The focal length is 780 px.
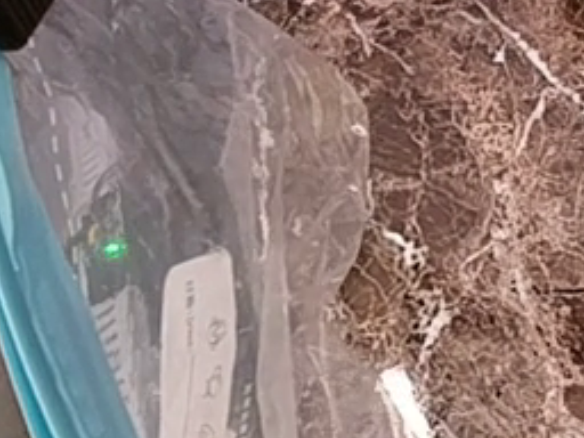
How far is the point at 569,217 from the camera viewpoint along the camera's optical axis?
1.096 feet

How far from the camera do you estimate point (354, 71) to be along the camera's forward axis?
1.502 feet

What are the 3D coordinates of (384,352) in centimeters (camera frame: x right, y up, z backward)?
(4.3, -6.1, -35.6)

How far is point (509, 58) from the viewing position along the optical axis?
1.305 ft

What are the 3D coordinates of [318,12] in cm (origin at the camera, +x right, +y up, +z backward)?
(1.7, 13.7, -50.6)

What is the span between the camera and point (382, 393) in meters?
0.346

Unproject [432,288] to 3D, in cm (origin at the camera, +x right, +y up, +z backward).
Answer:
(6.5, -3.2, -35.8)

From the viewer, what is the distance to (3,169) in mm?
95

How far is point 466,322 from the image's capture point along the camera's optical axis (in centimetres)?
34.0

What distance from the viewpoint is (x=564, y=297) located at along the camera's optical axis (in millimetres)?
318

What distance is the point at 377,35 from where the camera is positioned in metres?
0.463

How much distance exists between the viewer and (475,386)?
32.3 cm

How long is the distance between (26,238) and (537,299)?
0.887ft
